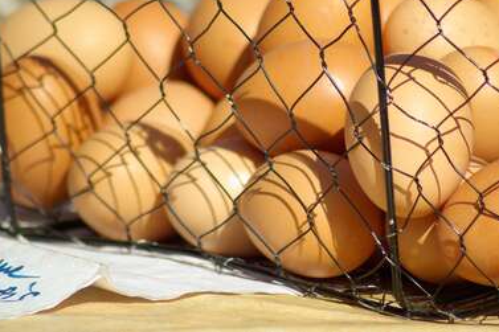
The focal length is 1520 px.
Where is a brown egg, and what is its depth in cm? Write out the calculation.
Position in the image: (410, 134)
Edges: (408, 216), (413, 57)
Span in the image = sqrt((413 - 408)**2 + (216 - 57)**2) = 159 px
Physical span ~ 5.6 cm
Depth = focal length * physical span / span in the image = 1520 * 5.6 / 159 = 53.5 cm
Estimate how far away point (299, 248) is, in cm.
57.1
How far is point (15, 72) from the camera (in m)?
0.66
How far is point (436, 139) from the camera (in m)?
0.53
